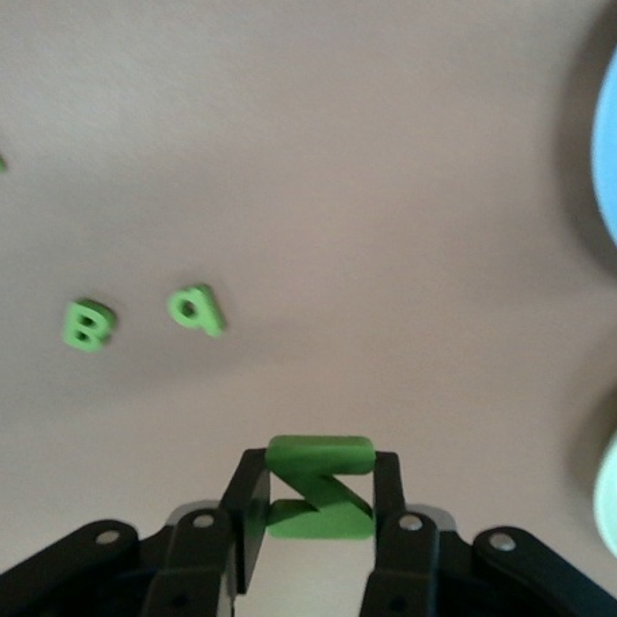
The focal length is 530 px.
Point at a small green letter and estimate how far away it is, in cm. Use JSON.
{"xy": [91, 322], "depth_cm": 32.4}
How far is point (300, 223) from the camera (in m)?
0.293
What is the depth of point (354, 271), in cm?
30.4
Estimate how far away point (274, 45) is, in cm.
25.7
